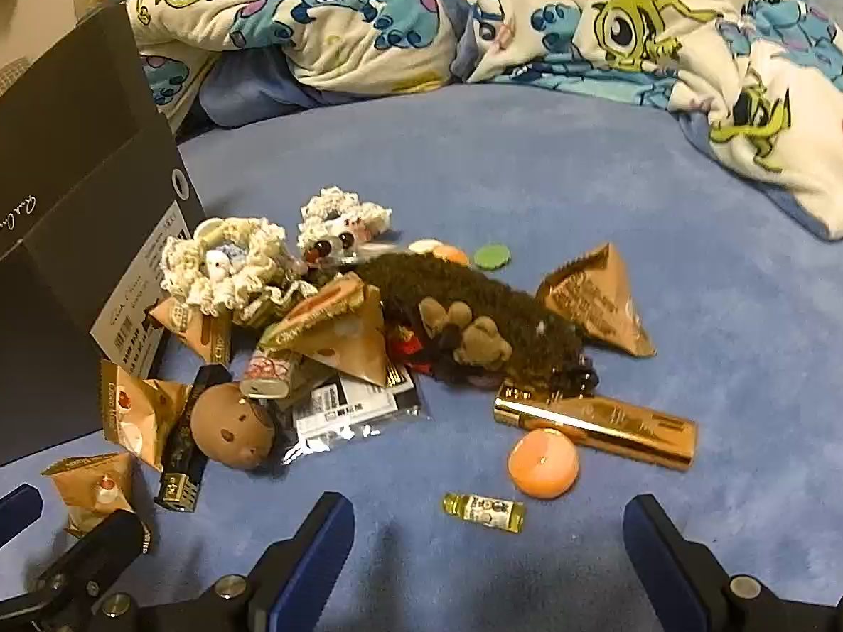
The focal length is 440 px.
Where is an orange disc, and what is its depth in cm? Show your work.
Position in the image: (544, 462)
Edge pixels: (519, 490), (570, 439)
Apparent span = sqrt((570 - 519)^2 + (490 - 439)^2) = 72 px
Actual span ≈ 2.5 cm
Distance from the camera = focal length * actual span / apparent span = 440 * 2.5 / 72 = 15.3 cm
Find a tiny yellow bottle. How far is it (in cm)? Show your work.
Position in the image: (483, 511)
Edge pixels: (441, 504), (524, 519)
Apparent span = sqrt((524 - 441)^2 + (519 - 504)^2) = 84 px
Actual span ≈ 2.9 cm
Distance from the camera = focal length * actual span / apparent span = 440 * 2.9 / 84 = 15.2 cm
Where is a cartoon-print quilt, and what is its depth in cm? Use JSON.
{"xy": [495, 8], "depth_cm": 45.3}
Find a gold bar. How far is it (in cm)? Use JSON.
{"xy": [595, 422], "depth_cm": 15.9}
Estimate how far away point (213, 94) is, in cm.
50.4
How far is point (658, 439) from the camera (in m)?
0.15
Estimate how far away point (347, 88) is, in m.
0.50
